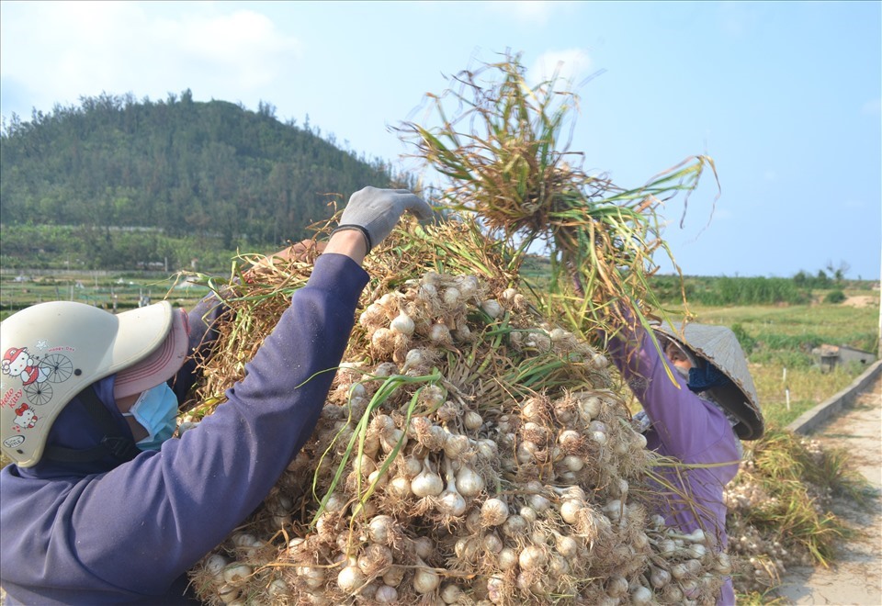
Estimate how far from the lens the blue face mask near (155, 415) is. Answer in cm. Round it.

About 139 cm.

